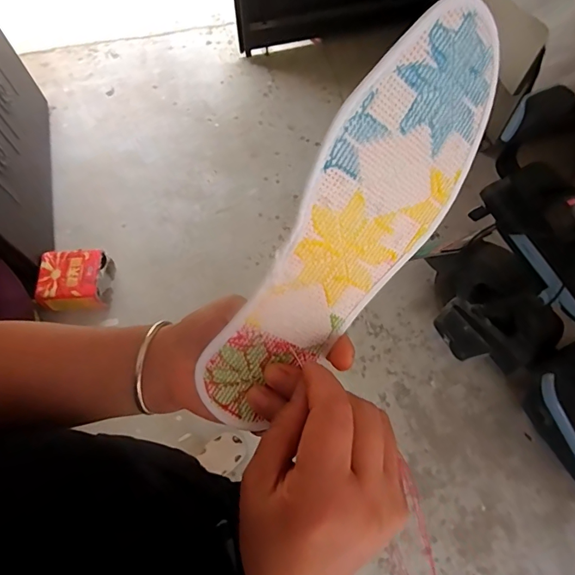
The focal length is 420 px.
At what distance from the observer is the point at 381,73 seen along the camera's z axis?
0.187m

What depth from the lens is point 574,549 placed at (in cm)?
118.5

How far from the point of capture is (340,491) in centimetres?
18.0

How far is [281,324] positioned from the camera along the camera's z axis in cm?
24.0

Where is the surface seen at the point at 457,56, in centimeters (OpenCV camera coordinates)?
(8.0, -10.8, 19.6)

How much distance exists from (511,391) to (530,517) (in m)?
0.376

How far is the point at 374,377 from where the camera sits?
1.404 meters

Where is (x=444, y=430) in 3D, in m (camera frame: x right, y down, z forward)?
(0.507, 0.462, 1.337)

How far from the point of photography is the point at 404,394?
4.529ft

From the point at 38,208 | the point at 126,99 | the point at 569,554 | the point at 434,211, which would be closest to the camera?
the point at 434,211

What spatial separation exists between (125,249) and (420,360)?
45.16 inches

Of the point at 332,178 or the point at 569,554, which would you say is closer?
the point at 332,178

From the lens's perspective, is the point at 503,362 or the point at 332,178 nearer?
the point at 332,178

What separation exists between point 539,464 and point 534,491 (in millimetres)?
85

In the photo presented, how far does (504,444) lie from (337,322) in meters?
1.345

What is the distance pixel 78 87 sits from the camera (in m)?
1.874

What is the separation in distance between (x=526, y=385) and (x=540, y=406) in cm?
6.3

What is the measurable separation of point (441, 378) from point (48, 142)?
1.712 meters

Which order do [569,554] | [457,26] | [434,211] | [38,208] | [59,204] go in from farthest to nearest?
1. [59,204]
2. [38,208]
3. [569,554]
4. [434,211]
5. [457,26]

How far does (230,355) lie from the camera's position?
0.813 feet

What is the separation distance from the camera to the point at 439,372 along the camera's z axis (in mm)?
1420

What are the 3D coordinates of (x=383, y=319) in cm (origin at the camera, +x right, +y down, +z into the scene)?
(35.1, 11.6, 151.9)

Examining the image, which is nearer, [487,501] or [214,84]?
[487,501]
